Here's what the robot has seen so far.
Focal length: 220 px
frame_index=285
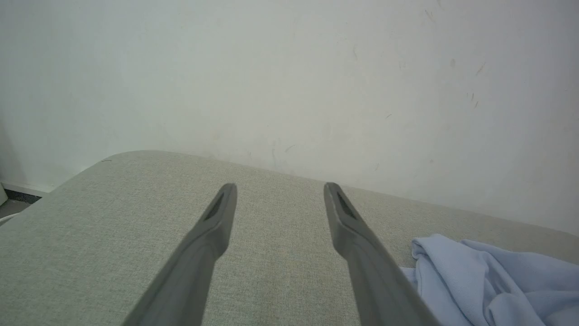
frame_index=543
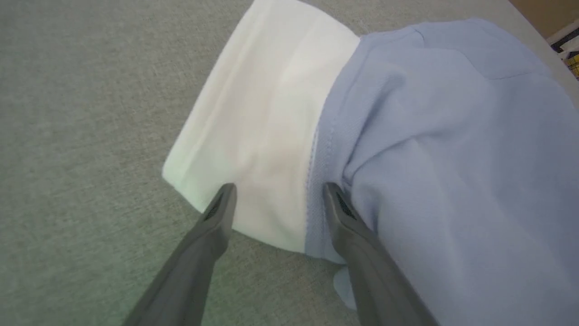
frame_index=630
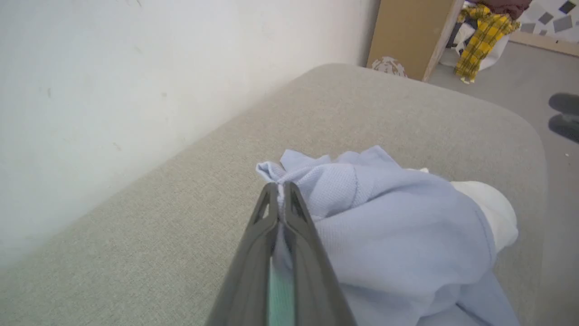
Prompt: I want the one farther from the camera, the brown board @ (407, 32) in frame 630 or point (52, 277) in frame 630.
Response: brown board @ (407, 32) in frame 630

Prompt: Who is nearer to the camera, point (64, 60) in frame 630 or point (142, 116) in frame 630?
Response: point (64, 60) in frame 630

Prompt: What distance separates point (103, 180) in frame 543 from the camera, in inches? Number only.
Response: 4.1

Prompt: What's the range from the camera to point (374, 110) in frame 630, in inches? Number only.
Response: 15.9

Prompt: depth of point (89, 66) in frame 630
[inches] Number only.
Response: 12.4

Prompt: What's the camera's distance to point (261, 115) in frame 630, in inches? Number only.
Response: 17.2

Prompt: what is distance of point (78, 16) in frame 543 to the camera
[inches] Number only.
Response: 5.3

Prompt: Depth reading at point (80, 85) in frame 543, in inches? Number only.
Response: 4.6

